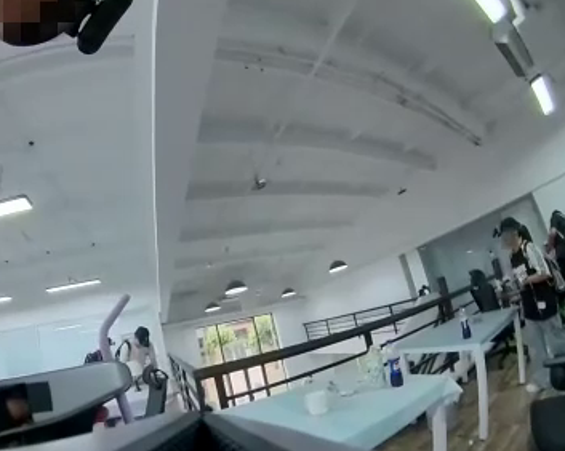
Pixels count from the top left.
How much distance separates the camera from the small white cup near column 317, row 403?
Answer: About 2.9 ft
distance camera the point at column 368, row 258
Answer: About 24.1 ft
Please tell me the depth of the point at column 228, row 215 as seen from the camera.
Answer: About 16.8 ft
What's the camera's distance to the point at column 68, row 159?
Answer: About 7.7 ft
